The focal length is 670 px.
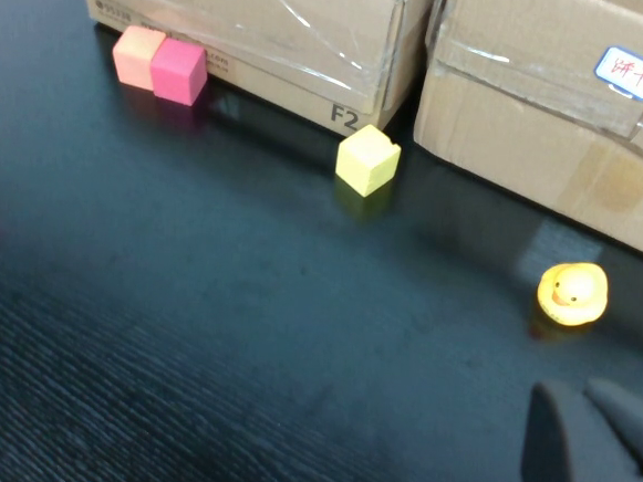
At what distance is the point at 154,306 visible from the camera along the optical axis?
18.97 inches

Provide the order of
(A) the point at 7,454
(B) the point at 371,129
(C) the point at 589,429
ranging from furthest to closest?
1. (B) the point at 371,129
2. (A) the point at 7,454
3. (C) the point at 589,429

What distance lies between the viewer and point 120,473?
0.417m

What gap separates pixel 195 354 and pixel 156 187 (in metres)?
0.151

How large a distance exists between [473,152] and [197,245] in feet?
0.787

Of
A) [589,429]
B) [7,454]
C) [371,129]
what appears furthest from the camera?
[371,129]

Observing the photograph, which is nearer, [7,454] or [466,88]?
[7,454]

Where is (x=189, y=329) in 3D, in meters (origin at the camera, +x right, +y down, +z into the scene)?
(-0.093, 0.063, 0.474)

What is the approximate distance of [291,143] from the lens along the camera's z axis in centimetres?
58.2

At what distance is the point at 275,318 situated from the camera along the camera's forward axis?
48.5 cm

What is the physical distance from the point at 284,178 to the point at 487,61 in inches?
7.19

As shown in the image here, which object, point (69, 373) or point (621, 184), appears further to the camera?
point (621, 184)

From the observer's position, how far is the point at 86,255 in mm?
499

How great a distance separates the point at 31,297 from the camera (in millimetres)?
476

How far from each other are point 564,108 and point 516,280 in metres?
0.133

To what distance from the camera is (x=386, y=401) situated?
458 mm

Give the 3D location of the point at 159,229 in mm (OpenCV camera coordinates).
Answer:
(-125, -9, 519)

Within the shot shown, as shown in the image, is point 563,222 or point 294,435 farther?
point 563,222

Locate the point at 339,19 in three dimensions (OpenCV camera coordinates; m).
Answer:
(0.013, -0.160, 0.490)

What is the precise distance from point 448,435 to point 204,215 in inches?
9.71

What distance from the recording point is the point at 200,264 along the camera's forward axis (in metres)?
0.505

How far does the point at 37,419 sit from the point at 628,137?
0.437 meters

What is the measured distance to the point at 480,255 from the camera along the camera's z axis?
53.5cm
